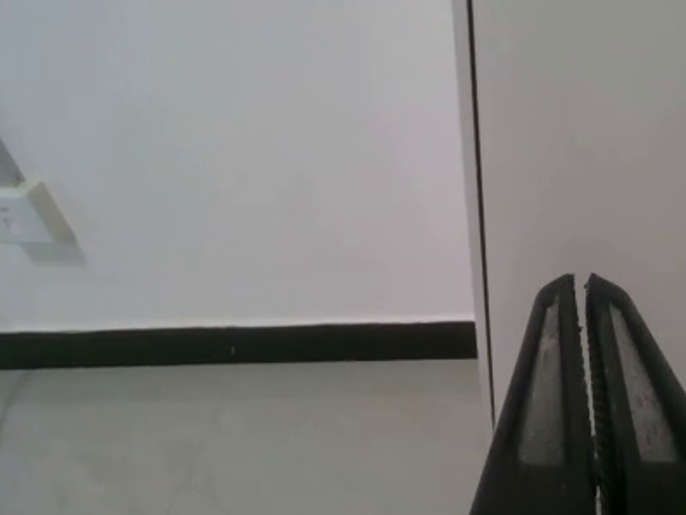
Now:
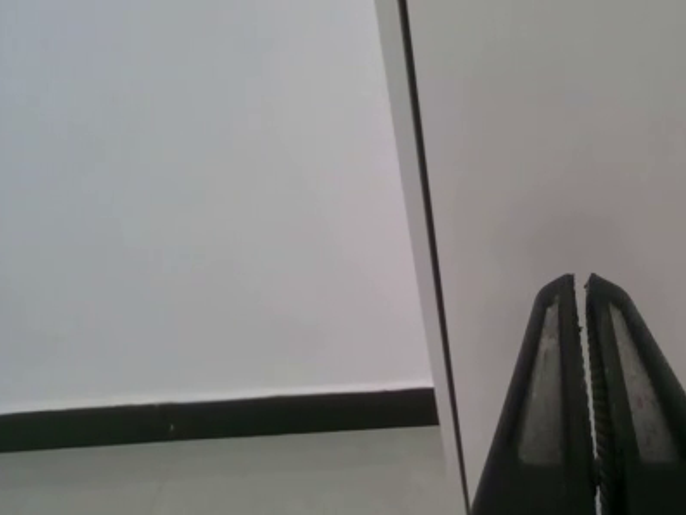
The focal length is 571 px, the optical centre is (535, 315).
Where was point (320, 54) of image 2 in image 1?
[386, 18]
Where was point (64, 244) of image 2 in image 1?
[162, 177]
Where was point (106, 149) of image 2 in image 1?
[205, 95]
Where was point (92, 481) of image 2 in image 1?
[165, 393]
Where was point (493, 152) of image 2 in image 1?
[536, 66]
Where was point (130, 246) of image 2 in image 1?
[215, 181]
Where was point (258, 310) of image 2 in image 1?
[316, 242]
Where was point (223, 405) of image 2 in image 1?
[280, 330]
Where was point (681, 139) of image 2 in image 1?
[671, 61]
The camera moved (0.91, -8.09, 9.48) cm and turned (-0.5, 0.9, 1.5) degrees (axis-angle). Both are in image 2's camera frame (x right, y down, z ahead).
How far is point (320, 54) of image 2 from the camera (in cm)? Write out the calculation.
Match in image 1: (386, 18)
Lens distortion: small
Corrected for the turn = (386, 18) rotated by (0.5, -0.9, -1.5) degrees = (368, 14)
Shift in x = 368 - 320 = 48 px
Pixels from centre = 368 - 535 = -167 px
Depth = (focal length * move right - pixels from centre * move ahead) / shift = (571 * 0.91 - (-167) * 9.48) / 48 = (519.61 - (-1583.16)) / 48 = 2102.77 / 48 = 43.8 cm
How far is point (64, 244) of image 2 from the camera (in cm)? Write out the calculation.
Match in image 1: (162, 177)
Lens distortion: small
Corrected for the turn = (162, 177) rotated by (0.5, -0.9, -1.5) degrees = (145, 180)
Shift in x = 145 - 64 = 81 px
Pixels from centre = 145 - 535 = -390 px
Depth = (focal length * move right - pixels from centre * move ahead) / shift = (571 * 0.91 - (-390) * 9.48) / 81 = (519.61 - (-3697.2)) / 81 = 4216.81 / 81 = 52.1 cm
